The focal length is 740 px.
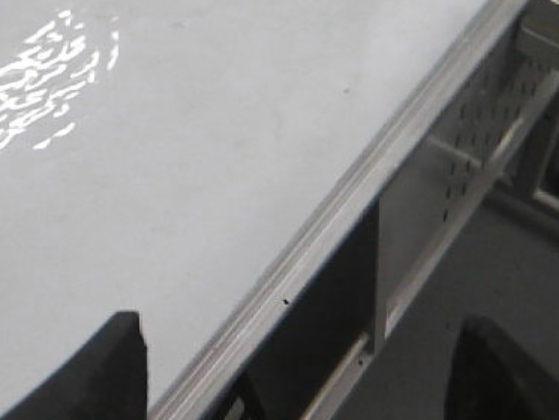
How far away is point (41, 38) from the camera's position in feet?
0.844

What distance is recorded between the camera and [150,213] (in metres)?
0.284

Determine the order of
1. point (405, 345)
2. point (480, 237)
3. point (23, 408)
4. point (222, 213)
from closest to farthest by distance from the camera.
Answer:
point (23, 408) → point (222, 213) → point (405, 345) → point (480, 237)

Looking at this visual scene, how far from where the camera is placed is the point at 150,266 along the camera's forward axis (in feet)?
0.935

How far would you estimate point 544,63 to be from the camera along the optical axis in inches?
24.28

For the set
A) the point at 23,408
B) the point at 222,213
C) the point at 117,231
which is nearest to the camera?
the point at 23,408

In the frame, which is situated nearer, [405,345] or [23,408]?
[23,408]

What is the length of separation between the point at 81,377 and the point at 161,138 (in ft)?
0.655

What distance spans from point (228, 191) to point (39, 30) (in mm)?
94

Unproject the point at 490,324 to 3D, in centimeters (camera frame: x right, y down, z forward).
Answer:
(3.1, 1.7, 11.0)

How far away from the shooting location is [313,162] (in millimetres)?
324

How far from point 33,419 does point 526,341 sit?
1.166 meters

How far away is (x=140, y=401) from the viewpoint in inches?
4.32

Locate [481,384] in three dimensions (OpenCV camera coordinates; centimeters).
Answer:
(2.7, 2.3, 9.9)

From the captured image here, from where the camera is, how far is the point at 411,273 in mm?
738

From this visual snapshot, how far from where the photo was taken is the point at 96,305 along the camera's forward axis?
10.81 inches

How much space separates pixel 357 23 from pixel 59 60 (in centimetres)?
13.8

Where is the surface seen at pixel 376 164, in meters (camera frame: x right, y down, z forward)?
(0.045, -0.021, 0.340)

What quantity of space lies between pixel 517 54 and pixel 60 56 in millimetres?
512

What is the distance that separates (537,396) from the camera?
8.9 centimetres

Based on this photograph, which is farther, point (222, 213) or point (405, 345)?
point (405, 345)

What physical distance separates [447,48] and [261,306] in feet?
0.530

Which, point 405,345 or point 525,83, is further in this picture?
point 405,345
